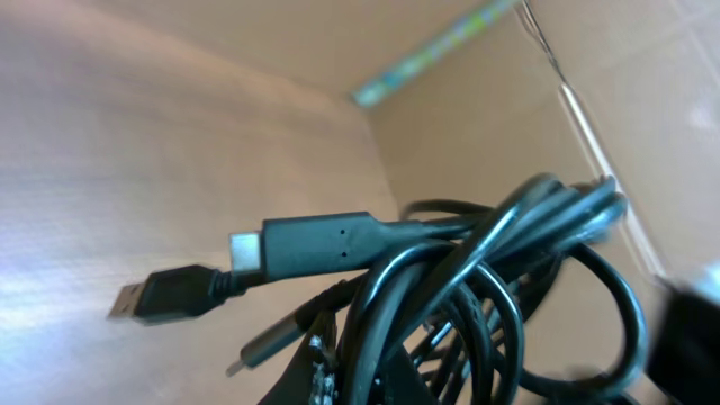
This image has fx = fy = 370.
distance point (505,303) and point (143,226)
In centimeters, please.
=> 45.6cm
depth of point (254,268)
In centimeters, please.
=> 10.0cm
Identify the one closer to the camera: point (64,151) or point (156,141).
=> point (64,151)
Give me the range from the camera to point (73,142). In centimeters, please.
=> 41.5cm
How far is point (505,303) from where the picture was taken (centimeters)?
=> 9.9cm
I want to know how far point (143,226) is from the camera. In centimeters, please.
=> 44.0cm
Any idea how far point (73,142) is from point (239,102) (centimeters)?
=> 27.7cm
